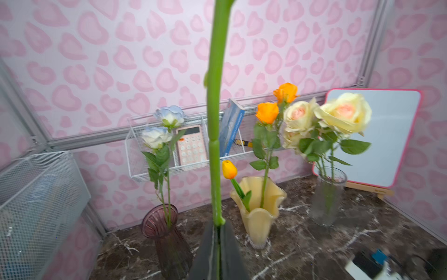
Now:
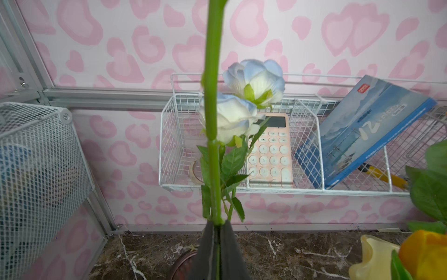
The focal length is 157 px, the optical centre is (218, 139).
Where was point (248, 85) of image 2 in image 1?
[164, 119]
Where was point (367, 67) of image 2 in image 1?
[238, 90]
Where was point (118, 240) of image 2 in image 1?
[113, 236]
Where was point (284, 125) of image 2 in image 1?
[199, 131]
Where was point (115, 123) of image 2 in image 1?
[97, 153]
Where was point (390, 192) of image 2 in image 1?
[244, 152]
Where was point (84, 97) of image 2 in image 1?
[74, 141]
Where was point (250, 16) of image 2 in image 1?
[166, 78]
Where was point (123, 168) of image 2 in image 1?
[107, 182]
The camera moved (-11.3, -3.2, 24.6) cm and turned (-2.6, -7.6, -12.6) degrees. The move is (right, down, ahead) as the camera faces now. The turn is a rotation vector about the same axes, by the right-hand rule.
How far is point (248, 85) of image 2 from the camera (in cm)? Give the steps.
Match in image 1: (164, 119)
Lens distortion: small
With the camera's turn undone = (164, 119) rotated by (2.6, 7.6, 12.6) degrees = (192, 104)
Parallax in x = 192 - 248 = -56 px
Pixels from centre = 192 - 218 = -26 px
Depth = (focal length * move right - pixels from centre * move ahead) / parallax = (157 * (-11.3) - (-26) * 24.6) / (-56) = (-1774.1 - (-639.6)) / (-56) = -1134.5 / (-56) = 20.3 cm
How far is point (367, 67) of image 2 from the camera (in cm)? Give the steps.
Match in image 1: (238, 90)
Lens distortion: small
With the camera's turn undone = (238, 90) rotated by (2.6, 7.6, 12.6) degrees = (272, 89)
Parallax in x = 272 - 367 = -95 px
Pixels from centre = 272 - 218 = 54 px
Depth = (focal length * move right - pixels from centre * move ahead) / parallax = (157 * (-11.3) - 54 * 24.6) / (-95) = (-1774.1 - 1328.4) / (-95) = -3102.5 / (-95) = 32.7 cm
